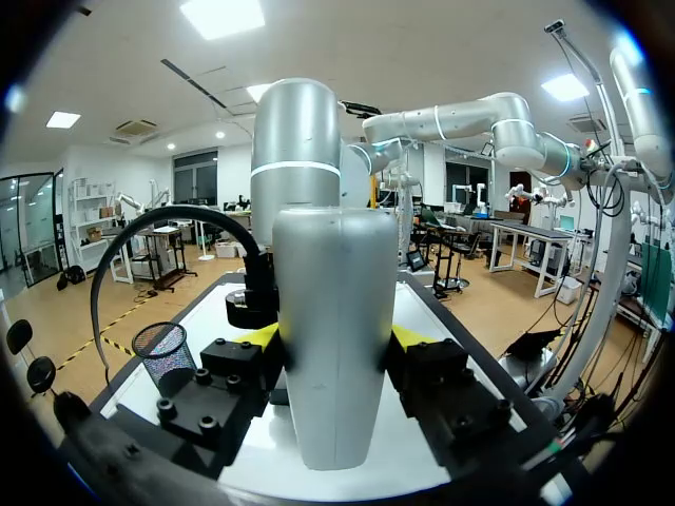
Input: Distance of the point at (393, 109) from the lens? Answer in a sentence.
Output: The distance from the camera to the point at (393, 109) comes out to 3.31 m.
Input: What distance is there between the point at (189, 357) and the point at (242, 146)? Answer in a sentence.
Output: The segment joining the point at (189, 357) and the point at (242, 146) has a length of 5.73 m.
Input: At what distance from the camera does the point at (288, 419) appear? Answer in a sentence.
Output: The point at (288, 419) has a depth from the camera of 0.21 m.
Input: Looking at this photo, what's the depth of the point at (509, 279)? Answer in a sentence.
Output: From the viewpoint of this photo, the point at (509, 279) is 2.48 m away.
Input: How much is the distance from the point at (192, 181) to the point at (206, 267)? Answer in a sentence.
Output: The segment joining the point at (192, 181) and the point at (206, 267) has a length of 3.33 m.
